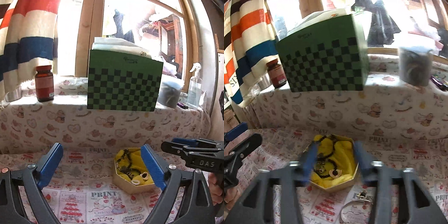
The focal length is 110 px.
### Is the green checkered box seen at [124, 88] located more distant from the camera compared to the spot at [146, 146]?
yes

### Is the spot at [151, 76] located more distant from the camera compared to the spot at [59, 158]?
yes

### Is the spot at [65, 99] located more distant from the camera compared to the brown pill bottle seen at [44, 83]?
yes

